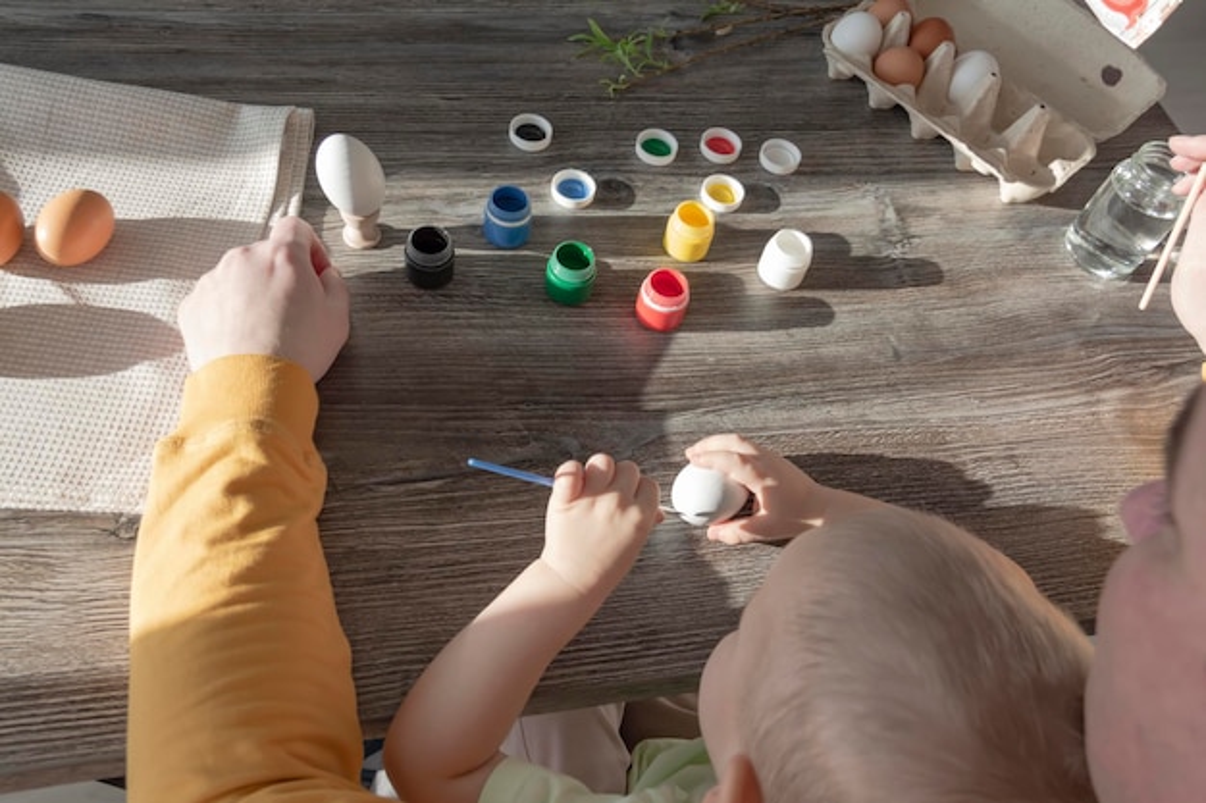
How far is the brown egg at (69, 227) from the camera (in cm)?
77.6
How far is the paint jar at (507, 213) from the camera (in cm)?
86.3
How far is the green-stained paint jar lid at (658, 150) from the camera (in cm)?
97.1
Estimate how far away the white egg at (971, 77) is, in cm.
101.3
